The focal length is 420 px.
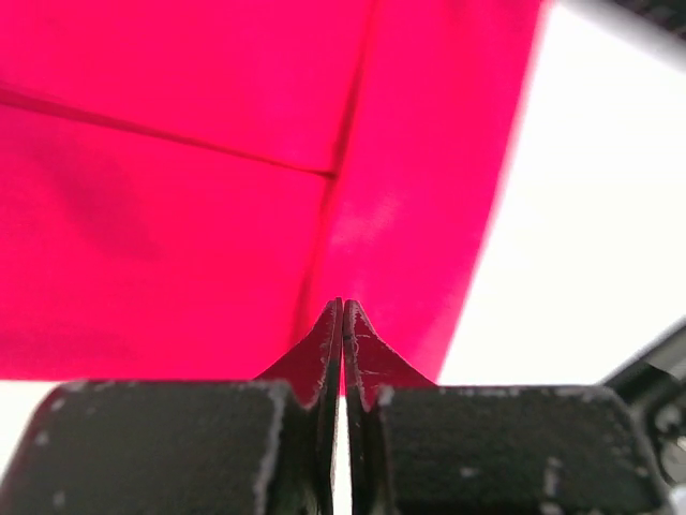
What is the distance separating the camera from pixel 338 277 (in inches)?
7.71

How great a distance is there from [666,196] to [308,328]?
0.814 ft

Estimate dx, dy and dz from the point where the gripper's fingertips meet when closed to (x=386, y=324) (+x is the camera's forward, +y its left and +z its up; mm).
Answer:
(62, -22, -14)

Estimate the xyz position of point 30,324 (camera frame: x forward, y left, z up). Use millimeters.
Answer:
(155, 118, -24)

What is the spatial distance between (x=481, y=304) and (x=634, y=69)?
15.6 cm

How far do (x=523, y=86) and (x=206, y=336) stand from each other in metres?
0.19

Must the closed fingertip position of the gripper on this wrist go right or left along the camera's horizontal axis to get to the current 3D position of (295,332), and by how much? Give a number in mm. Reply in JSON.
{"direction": "left", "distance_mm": 22}

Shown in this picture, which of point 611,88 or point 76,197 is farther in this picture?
point 611,88

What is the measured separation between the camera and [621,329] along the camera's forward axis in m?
0.29

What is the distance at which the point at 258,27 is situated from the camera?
0.15 metres

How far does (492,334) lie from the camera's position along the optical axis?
9.70 inches

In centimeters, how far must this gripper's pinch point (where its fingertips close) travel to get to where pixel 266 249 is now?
5.0

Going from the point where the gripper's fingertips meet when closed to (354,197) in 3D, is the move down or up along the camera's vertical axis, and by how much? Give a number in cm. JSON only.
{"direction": "up", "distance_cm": 4.6}

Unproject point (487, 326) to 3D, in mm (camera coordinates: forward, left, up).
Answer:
(243, -82, -38)

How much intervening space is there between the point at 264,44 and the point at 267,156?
0.04m

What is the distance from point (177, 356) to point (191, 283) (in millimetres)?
33

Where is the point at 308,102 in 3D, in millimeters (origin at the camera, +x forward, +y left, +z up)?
(170, 16, 64)

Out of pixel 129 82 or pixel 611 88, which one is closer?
pixel 129 82

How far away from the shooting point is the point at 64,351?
0.16 m

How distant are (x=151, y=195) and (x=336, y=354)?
0.10m

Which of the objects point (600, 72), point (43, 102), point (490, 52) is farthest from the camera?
point (600, 72)

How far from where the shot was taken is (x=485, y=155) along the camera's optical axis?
0.21m

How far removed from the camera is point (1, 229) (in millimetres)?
143

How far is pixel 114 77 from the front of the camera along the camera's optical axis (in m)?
0.14

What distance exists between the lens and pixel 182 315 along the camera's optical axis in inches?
6.88

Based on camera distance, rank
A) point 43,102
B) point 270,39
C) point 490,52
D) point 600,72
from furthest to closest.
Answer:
point 600,72 → point 490,52 → point 270,39 → point 43,102

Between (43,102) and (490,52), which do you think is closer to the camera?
(43,102)
